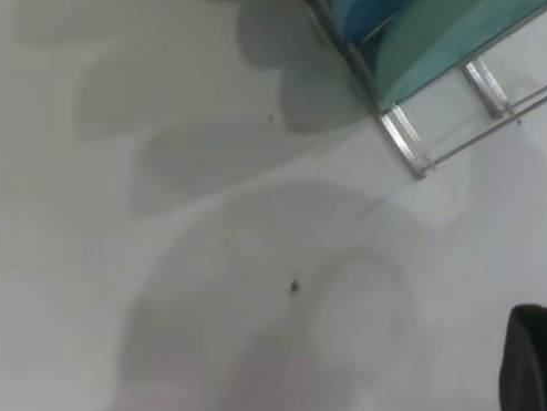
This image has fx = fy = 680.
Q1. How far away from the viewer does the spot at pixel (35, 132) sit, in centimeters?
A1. Seen from the camera, the spot at pixel (35, 132) lies at a depth of 25.8 centimeters.

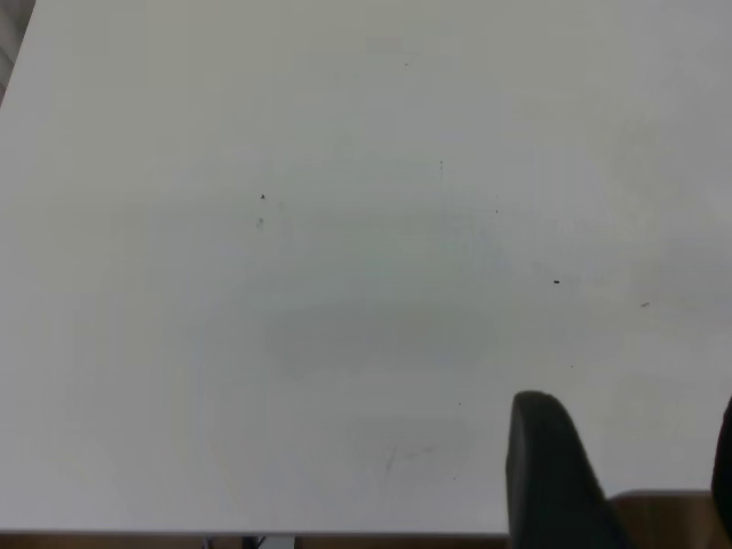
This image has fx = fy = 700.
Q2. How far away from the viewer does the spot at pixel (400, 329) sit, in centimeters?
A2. Seen from the camera, the spot at pixel (400, 329) lies at a depth of 45.8 centimeters.

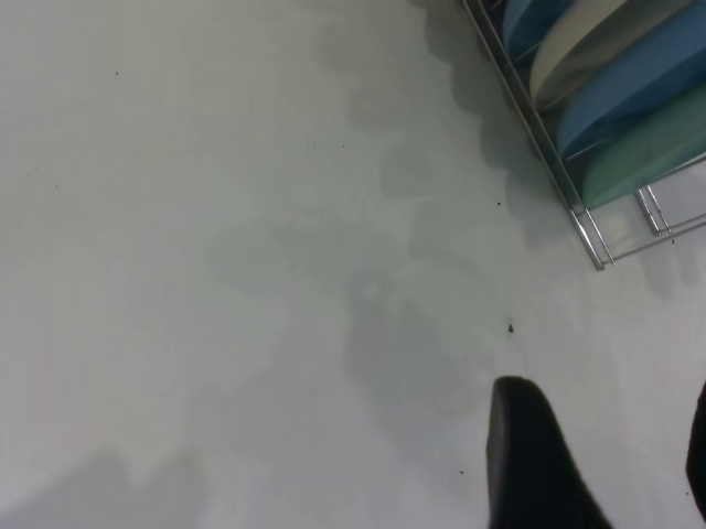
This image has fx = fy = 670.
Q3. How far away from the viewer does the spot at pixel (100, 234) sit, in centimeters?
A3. Seen from the camera, the spot at pixel (100, 234) lies at a depth of 27.1 centimeters.

